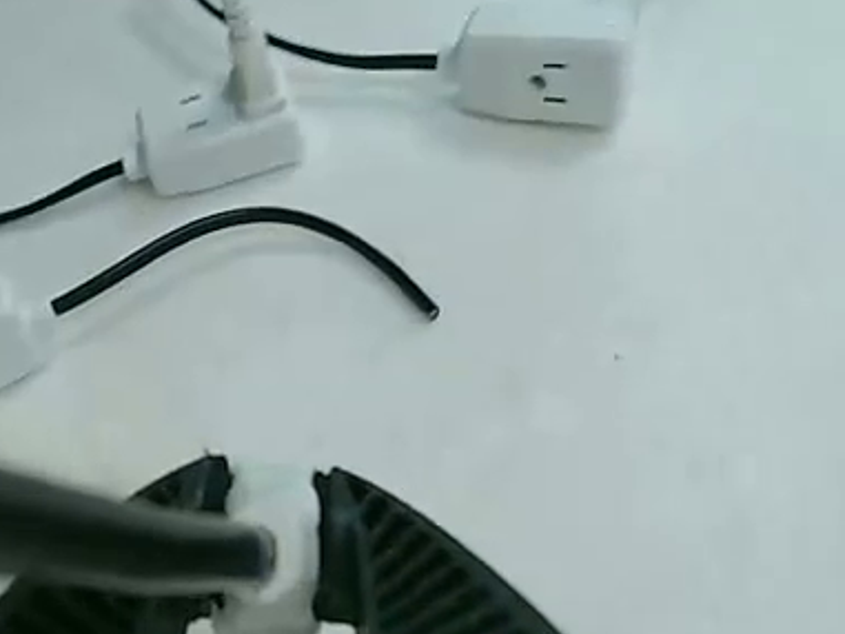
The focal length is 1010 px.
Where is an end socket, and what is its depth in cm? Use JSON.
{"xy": [540, 65], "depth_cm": 26.9}
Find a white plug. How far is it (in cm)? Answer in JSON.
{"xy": [269, 597], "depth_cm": 11.8}
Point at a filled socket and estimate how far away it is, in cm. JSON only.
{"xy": [218, 142], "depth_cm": 28.4}
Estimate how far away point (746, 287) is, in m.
0.247
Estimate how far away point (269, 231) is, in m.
0.288
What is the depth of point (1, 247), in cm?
30.6
